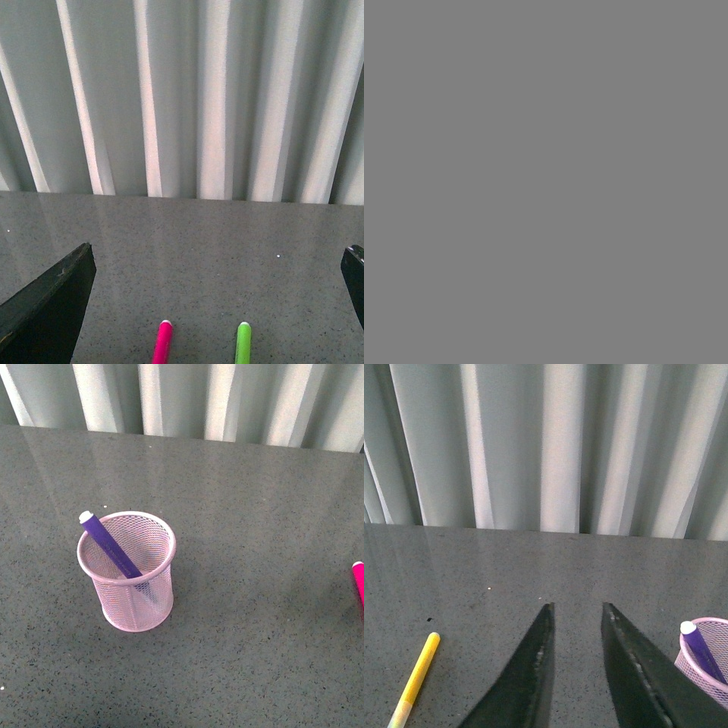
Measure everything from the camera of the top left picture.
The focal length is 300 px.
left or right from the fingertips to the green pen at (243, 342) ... Right
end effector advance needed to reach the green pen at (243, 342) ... 13.5 centimeters
